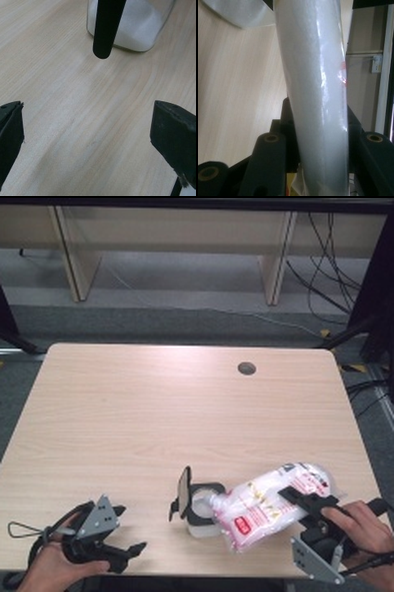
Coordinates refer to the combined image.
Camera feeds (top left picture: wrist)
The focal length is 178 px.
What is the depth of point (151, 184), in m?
0.118
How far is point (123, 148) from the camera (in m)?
0.130
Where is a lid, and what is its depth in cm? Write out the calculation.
Location: (107, 24)
Endpoints: (95, 24), (116, 30)
Size in the image = √((116 − 95)² + (30 − 24)²) = 22 px
Actual size ≈ 1.6 cm
Depth = focal length × actual size / size in the image = 178 × 1.6 / 22 = 12.9 cm
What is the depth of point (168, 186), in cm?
11.7
